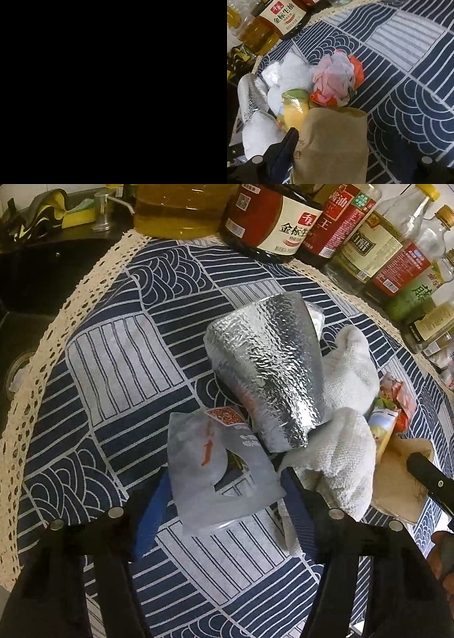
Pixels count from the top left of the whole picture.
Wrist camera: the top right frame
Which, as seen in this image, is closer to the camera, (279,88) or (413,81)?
(413,81)

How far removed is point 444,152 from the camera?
0.091 meters

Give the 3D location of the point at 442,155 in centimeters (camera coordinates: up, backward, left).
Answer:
(-5.0, -9.1, -7.9)

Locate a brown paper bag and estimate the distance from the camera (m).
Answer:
(332, 157), 0.095 m

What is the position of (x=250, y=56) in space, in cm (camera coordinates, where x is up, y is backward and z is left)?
(12.1, -44.3, 30.4)

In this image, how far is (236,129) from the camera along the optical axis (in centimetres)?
30.9

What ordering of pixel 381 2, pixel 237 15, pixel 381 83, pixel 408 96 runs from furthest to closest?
pixel 237 15 > pixel 381 2 > pixel 381 83 > pixel 408 96

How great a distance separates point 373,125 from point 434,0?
18.4cm

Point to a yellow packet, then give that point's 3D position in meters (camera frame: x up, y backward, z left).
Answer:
(295, 113), at (-0.022, -0.148, 0.045)

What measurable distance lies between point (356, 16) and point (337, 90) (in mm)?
153

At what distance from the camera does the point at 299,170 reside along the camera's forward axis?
8.9cm

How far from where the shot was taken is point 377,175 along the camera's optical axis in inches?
4.51

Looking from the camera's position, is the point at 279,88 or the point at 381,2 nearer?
the point at 279,88

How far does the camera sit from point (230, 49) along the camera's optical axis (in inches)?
23.93

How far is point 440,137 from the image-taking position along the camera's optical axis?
0.099 meters

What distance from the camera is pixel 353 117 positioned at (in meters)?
0.110

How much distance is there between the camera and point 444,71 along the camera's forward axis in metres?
0.116

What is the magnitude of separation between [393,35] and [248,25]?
344 millimetres

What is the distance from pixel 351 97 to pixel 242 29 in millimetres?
352
